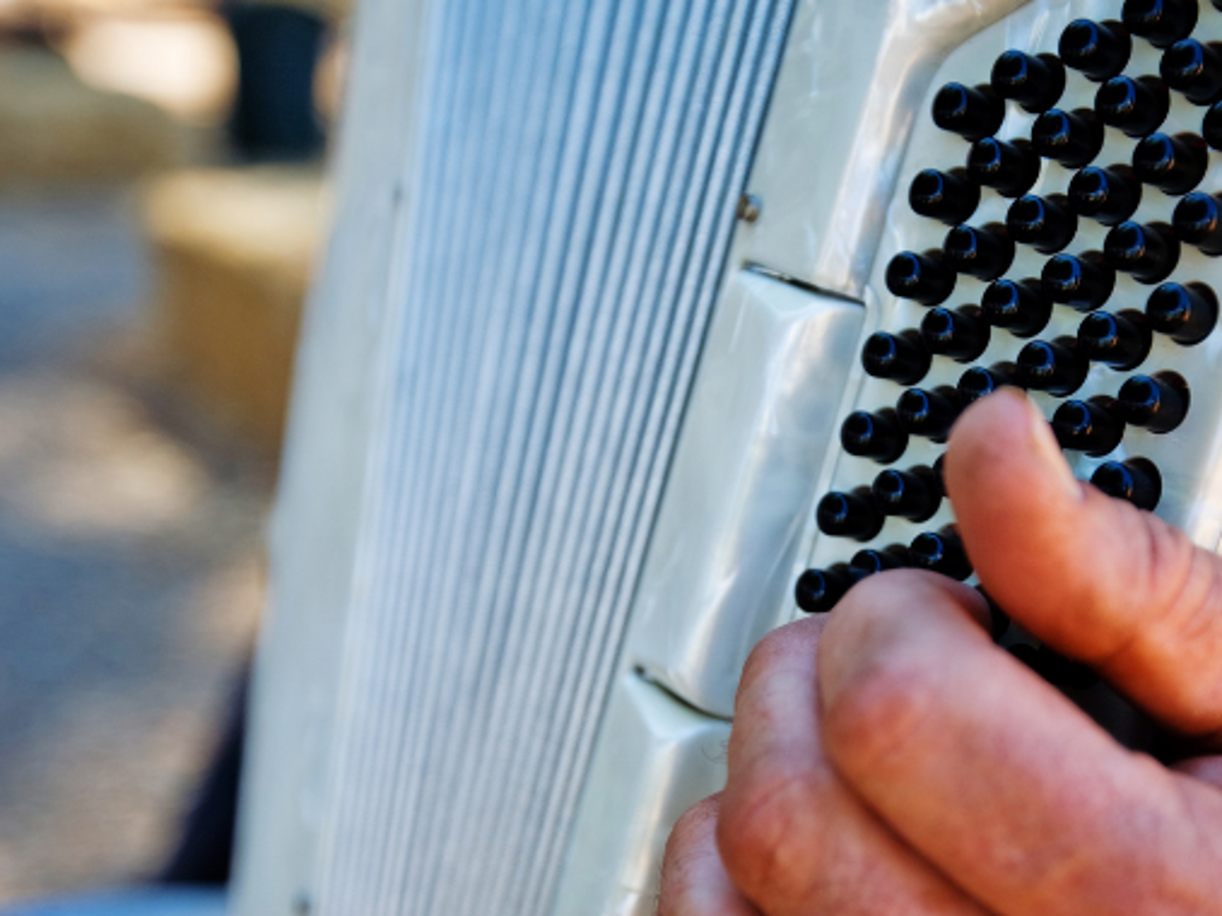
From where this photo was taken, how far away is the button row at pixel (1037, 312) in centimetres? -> That's 29.3 cm.
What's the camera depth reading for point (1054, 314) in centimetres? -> Somewhere near 29.4 cm.
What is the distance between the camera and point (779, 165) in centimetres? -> I'd say 33.0 cm.
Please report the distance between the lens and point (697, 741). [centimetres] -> 34.5 cm or so.
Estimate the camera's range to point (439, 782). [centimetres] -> The camera is 42.1 cm from point (439, 782).
